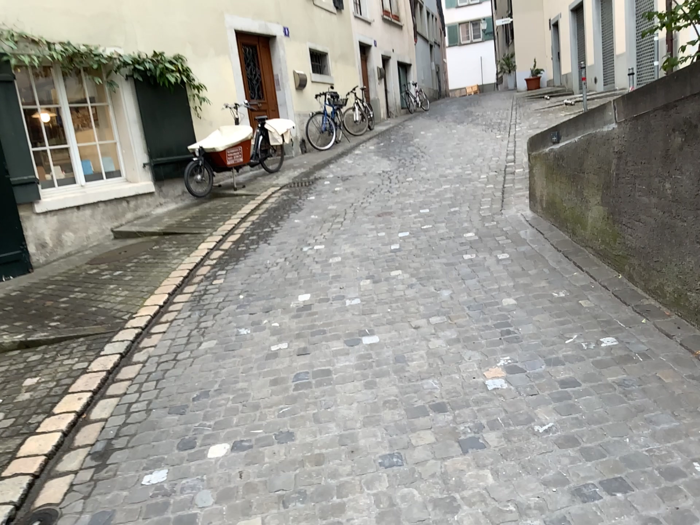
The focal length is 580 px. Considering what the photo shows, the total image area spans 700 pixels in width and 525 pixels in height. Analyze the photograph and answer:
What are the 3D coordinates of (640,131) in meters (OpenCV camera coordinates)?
(1.65, -0.73, 3.25)

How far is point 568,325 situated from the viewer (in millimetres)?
3113

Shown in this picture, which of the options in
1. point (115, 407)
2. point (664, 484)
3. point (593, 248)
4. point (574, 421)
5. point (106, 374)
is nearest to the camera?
point (664, 484)

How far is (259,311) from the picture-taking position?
4.05 m

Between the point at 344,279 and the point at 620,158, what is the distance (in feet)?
6.58

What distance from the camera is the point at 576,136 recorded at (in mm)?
3947

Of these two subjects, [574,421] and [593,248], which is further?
[593,248]

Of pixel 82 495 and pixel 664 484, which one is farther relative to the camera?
pixel 82 495

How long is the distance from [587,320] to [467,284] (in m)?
0.90

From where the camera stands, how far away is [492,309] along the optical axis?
346 cm

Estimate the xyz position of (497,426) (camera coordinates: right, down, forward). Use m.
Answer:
(0.63, 0.67, 2.40)

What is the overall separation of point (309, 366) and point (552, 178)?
2544mm

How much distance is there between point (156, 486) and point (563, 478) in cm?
159

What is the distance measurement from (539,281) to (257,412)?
1.99 meters

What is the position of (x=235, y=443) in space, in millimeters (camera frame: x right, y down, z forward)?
(-485, 804, 2605)

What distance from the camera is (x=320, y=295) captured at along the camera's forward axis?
413 centimetres

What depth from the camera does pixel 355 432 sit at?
2.54 meters

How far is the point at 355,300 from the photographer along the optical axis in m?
3.93

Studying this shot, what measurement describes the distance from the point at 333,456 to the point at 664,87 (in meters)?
2.52

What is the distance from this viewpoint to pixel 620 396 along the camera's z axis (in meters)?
2.46

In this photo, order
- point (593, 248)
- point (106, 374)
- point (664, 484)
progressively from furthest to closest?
point (593, 248) > point (106, 374) > point (664, 484)

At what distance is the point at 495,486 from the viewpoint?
2.08 meters
